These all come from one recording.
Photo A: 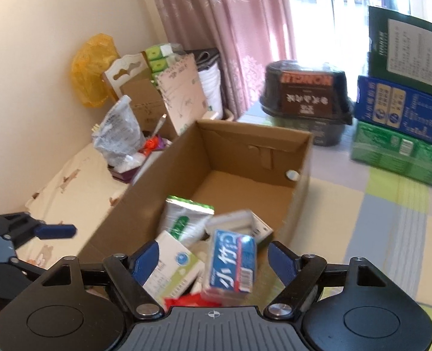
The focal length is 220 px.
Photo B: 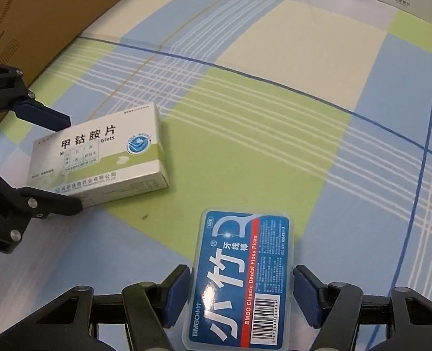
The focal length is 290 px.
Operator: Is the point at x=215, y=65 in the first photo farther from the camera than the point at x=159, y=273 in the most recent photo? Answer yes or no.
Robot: yes
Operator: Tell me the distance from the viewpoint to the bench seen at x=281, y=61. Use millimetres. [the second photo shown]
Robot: 280 mm
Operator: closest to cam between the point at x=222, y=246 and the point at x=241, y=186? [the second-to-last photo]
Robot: the point at x=222, y=246
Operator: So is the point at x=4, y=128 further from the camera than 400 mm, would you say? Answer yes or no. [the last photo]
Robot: no
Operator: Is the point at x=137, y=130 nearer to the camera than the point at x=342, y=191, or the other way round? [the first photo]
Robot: the point at x=342, y=191
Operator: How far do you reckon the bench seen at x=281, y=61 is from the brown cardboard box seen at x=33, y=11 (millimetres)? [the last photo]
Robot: 315 mm
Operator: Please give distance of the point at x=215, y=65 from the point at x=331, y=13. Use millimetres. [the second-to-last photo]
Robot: 876 mm
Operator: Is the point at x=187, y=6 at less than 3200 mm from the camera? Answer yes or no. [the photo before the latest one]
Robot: yes
